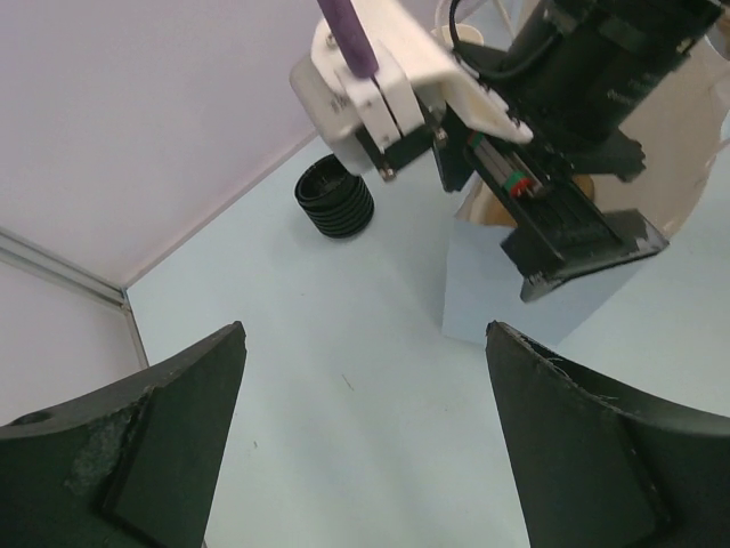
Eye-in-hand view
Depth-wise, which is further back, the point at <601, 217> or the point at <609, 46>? The point at <601, 217>.
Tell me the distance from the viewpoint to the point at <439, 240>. Around 57.6 centimetres.
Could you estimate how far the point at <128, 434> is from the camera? Around 7.7 centimetres.
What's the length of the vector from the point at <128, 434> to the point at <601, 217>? Around 17.8 centimetres.
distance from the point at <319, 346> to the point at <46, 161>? Around 43.6 centimetres.
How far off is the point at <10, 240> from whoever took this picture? Around 61.6 centimetres.
